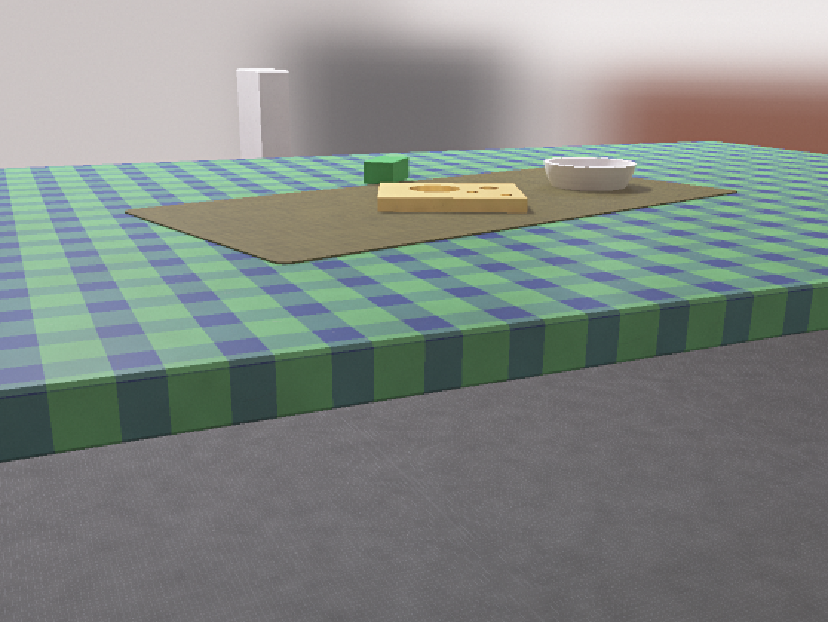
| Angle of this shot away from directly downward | 74 degrees |
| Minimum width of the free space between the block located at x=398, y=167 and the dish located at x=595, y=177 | 5.3 inches |
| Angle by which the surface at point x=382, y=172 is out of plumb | 0 degrees |
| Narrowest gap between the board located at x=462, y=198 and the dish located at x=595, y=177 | 2.6 inches |
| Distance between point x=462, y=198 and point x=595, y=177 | 6.9 inches |
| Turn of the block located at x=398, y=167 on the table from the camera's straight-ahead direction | 16 degrees |
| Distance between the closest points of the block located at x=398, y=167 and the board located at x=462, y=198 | 2.8 inches |
